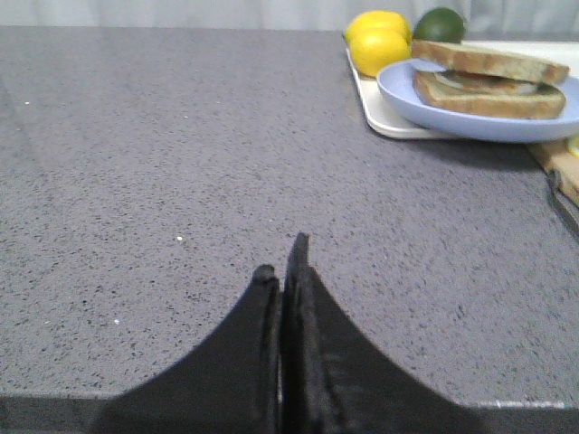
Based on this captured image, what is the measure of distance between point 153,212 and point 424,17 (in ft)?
1.51

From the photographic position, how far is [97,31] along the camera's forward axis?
728mm

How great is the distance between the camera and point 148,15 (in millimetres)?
730

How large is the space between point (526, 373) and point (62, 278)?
292 mm

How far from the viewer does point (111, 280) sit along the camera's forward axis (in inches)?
11.75

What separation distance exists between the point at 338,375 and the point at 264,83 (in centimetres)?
53.5

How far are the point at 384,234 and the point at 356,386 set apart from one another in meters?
0.28

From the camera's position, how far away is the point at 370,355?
2.91 inches

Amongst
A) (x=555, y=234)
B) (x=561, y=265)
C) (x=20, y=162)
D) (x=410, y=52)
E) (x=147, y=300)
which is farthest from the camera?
(x=410, y=52)

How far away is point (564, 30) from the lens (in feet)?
2.49

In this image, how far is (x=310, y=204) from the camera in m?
0.37

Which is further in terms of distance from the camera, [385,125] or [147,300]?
[385,125]

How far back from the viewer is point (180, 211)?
36.1 centimetres

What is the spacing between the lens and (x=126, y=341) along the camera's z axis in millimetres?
261

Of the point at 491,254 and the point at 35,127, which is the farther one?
the point at 35,127

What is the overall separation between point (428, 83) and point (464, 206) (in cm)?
17.7

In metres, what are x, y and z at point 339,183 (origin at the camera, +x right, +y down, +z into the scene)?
(0.044, -0.012, 0.396)

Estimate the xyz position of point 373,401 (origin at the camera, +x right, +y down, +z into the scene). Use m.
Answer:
(0.011, 0.028, 0.060)

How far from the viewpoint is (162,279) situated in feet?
0.99

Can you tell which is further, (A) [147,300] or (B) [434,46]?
(B) [434,46]

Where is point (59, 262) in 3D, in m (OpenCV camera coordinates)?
(-0.161, 0.046, 0.311)

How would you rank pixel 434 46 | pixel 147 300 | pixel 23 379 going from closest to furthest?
pixel 23 379
pixel 147 300
pixel 434 46

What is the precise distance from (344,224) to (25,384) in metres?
0.23
